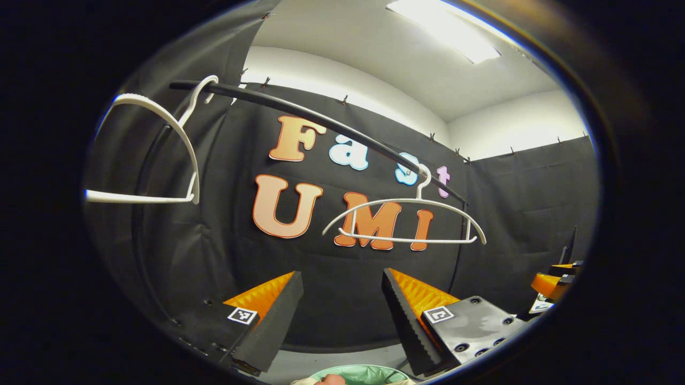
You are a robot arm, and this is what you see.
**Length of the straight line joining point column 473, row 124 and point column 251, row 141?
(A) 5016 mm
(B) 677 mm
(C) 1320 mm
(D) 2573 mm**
D

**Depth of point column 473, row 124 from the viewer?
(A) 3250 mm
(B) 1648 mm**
B

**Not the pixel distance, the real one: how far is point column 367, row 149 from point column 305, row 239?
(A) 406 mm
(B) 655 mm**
B

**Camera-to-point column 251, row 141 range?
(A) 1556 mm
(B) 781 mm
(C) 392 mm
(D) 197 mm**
B

